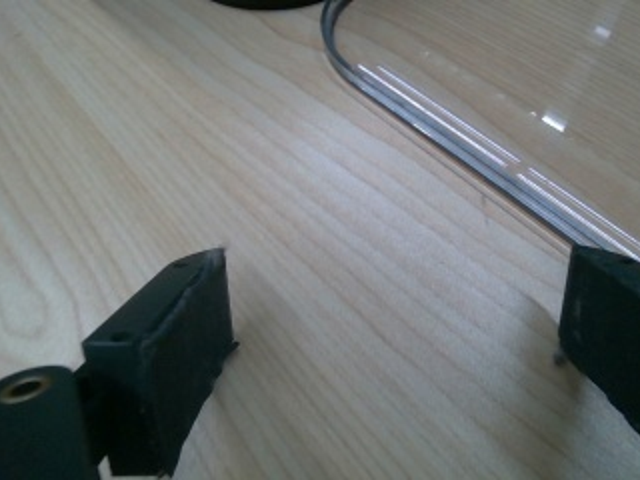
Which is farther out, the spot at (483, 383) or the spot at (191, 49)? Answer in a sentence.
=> The spot at (191, 49) is the farther one.
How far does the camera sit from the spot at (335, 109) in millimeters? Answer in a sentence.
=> Its depth is about 138 millimeters.
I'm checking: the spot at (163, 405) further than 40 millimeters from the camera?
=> Yes
